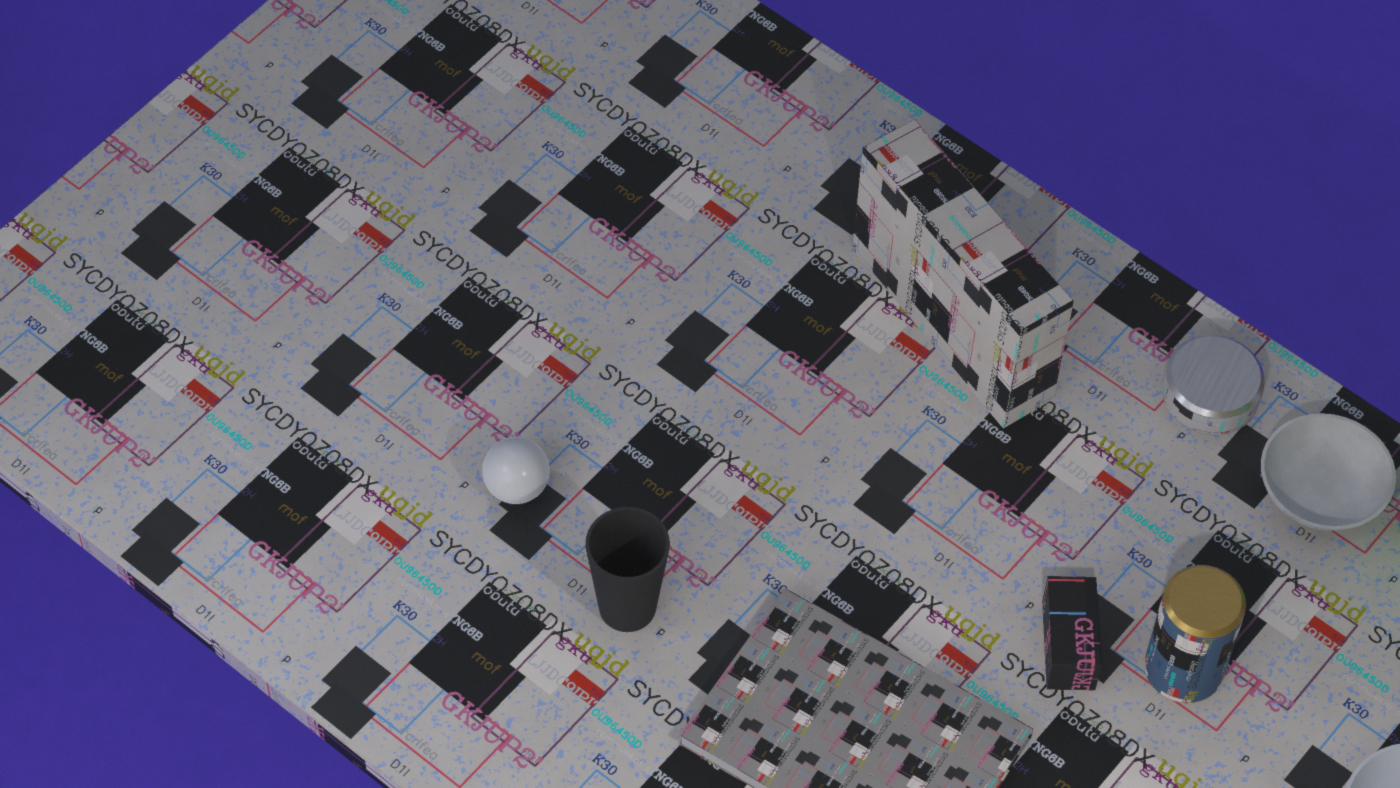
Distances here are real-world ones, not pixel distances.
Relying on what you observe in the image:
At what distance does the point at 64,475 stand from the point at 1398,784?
1142mm

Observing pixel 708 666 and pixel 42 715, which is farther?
pixel 42 715

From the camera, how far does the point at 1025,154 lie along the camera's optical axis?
377.7 cm

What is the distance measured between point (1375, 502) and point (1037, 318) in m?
0.340

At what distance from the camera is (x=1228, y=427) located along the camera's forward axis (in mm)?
2850

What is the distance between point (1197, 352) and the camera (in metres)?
2.865

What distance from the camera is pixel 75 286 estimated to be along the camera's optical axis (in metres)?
2.922

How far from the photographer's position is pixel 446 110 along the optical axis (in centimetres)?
303.3

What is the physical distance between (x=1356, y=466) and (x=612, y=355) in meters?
0.649

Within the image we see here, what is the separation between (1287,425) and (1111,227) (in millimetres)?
921

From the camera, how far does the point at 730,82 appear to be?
3.056m

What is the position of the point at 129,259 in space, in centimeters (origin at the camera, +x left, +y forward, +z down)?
(50.6, 293.9, -11.9)

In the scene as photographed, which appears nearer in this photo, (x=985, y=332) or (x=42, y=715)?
(x=985, y=332)

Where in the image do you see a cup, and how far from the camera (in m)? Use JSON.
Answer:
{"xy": [627, 565], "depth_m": 2.749}

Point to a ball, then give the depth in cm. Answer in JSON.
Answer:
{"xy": [515, 470], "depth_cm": 276.8}

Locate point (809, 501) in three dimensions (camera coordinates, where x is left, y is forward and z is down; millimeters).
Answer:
(-93, 2819, 91)

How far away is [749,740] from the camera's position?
2.678 meters

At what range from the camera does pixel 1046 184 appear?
147.82 inches
